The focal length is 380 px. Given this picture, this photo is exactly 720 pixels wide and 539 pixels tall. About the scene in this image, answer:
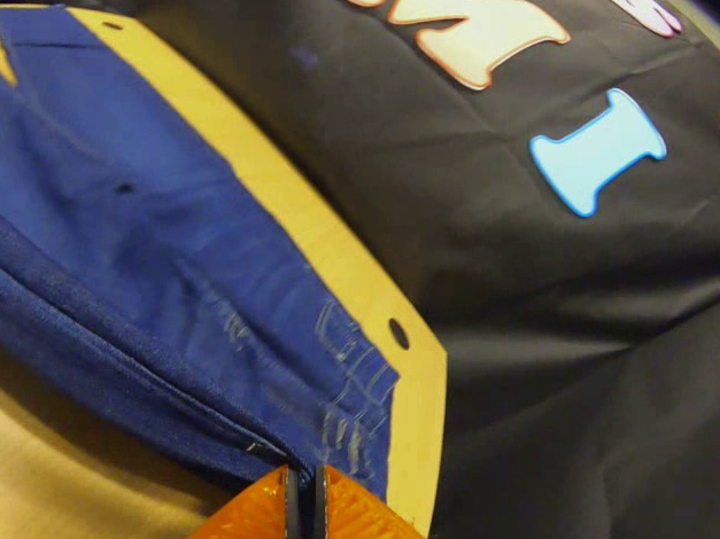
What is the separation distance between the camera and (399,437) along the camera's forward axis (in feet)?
1.164

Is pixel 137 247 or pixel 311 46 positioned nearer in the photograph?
pixel 137 247

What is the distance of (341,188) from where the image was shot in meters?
0.624

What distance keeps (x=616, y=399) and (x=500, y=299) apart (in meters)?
0.364

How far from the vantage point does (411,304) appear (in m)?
0.701

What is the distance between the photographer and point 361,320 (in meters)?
0.469

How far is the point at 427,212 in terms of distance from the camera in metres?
0.611

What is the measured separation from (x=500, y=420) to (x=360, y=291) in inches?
20.86

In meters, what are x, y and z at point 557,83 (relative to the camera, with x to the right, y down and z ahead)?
(0.356, -0.379, 0.495)

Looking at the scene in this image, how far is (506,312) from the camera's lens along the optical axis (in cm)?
68.1

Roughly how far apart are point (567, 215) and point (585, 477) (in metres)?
0.558

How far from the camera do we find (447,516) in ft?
2.042

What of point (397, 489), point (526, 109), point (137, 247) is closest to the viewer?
point (137, 247)

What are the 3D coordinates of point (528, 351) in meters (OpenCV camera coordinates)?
(0.365, 0.184, 0.708)

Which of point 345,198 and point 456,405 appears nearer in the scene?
point 345,198

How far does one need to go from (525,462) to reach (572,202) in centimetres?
58.8

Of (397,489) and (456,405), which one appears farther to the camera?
(456,405)

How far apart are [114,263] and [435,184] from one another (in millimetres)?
512

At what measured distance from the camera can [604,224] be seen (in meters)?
0.554

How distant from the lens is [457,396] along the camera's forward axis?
30.46 inches

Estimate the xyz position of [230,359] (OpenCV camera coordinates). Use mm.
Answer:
(-85, 67, 224)

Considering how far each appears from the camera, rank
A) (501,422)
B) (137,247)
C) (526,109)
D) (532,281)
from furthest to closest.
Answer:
(501,422), (532,281), (526,109), (137,247)

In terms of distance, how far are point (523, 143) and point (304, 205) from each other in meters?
0.380
